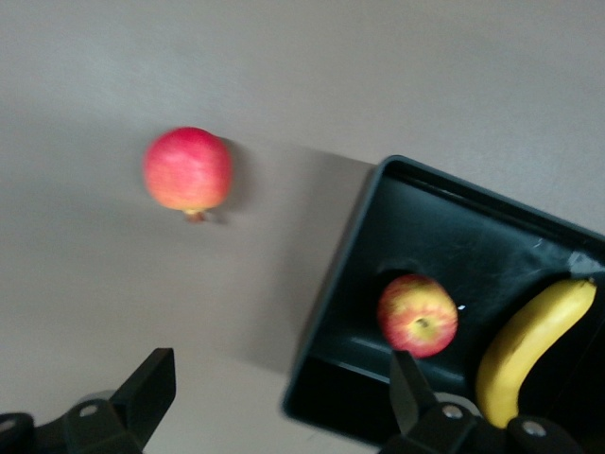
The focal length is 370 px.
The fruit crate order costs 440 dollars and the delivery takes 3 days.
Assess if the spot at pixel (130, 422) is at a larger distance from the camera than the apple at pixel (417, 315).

nope

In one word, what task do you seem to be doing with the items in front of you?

Picking

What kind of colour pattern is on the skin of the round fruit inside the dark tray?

Mottled red and yellow

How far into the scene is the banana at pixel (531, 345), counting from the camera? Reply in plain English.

The distance between the lens and the banana at pixel (531, 345) is 346 mm.

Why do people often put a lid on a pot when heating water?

To make it boil faster

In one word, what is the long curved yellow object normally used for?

Eating

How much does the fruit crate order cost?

The fruit crate order costs 440 dollars.

